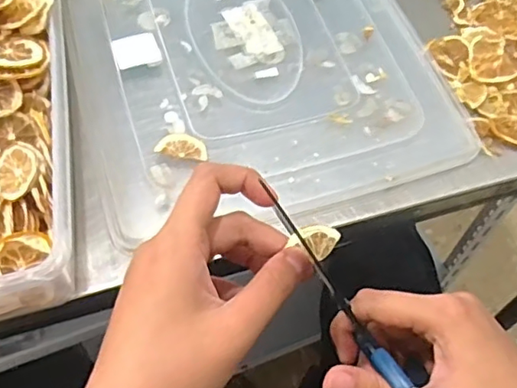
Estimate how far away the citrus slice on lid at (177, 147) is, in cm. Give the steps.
Endpoints: (153, 148), (208, 155)
Actual span ≈ 4.0 cm
Span in the image = √((208 − 153)² + (155 − 148)²) = 55 px
Focal length ≈ 570 px
Distance from the camera = focal length × actual span ÷ span in the image = 570 × 4.0 ÷ 55 = 41.5 cm
